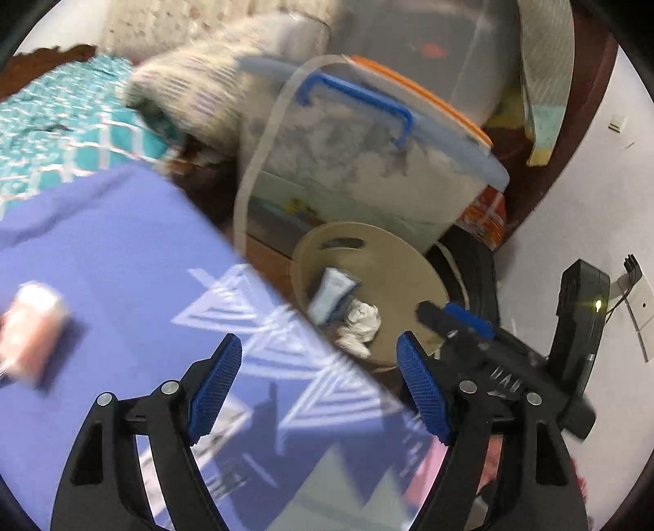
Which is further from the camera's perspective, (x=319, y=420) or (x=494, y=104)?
(x=494, y=104)

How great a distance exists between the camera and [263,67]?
26.6cm

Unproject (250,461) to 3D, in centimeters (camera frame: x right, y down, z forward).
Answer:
(-4.8, 12.8, 13.3)

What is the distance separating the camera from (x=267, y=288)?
0.754 feet

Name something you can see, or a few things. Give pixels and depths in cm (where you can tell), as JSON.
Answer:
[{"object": "crumpled white paper ball", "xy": [361, 322]}, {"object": "pink cup", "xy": [30, 322]}, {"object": "purple table", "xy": [106, 261], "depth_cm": 19.2}, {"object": "beige round waste bin", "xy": [392, 261], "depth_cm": 38.6}, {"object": "blue handle", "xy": [366, 100], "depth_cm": 24.8}, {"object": "teal patterned bed", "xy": [61, 127]}]

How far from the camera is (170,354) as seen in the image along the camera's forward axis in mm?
165

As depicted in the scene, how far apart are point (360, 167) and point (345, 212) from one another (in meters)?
0.086

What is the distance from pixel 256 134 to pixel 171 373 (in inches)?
15.24

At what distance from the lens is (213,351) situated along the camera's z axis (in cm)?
18.0

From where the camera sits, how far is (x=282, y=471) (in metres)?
0.134

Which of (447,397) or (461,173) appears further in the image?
(461,173)

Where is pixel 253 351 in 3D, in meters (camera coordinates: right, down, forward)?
(-0.054, 0.061, 0.189)

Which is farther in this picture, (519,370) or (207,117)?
(207,117)

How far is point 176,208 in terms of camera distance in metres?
0.271

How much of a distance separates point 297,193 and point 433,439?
404mm

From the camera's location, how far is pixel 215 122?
14.38 inches

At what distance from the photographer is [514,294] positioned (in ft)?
2.555

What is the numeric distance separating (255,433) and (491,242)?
1210 mm
